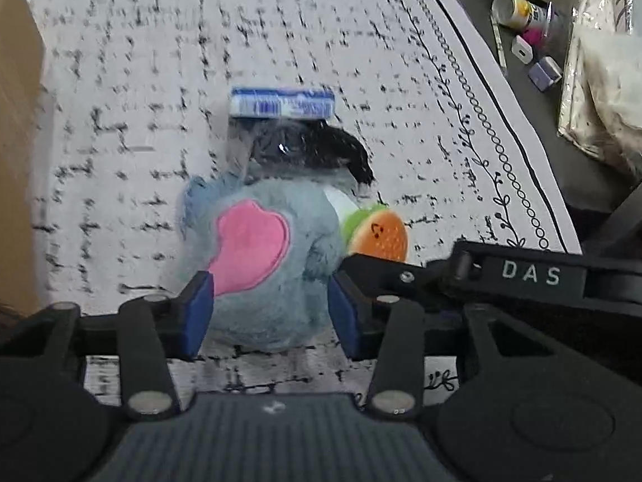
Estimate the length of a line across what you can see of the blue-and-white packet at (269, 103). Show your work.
Physical size ≈ 7.1 cm
Edge pixels: (229, 103), (334, 105)
Size in the image = √((334 - 229)² + (105 - 103)²) = 105 px
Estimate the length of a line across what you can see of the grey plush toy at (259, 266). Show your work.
Physical size ≈ 8.2 cm
Edge pixels: (253, 347), (266, 179)
Size in the image = √((266 - 253)² + (347 - 179)²) = 169 px
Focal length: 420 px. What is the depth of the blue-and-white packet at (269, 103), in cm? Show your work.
Distance from the camera = focal length · physical size / size in the image = 420 · 7.1 / 105 = 28.4 cm
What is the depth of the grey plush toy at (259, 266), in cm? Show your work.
Distance from the camera = focal length · physical size / size in the image = 420 · 8.2 / 169 = 20.4 cm
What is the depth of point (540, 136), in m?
0.451
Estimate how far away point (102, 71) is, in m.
0.305
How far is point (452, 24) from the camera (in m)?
0.467
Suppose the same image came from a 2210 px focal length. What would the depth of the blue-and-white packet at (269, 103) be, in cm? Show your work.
Distance from the camera = focal length · physical size / size in the image = 2210 · 7.1 / 105 = 149.4 cm
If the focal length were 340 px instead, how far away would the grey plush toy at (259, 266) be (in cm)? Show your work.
Distance from the camera = focal length · physical size / size in the image = 340 · 8.2 / 169 = 16.5 cm
